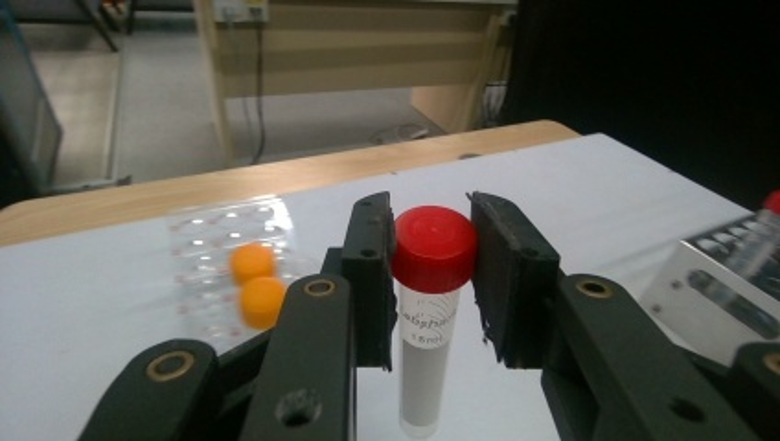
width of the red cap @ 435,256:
0.8 inches
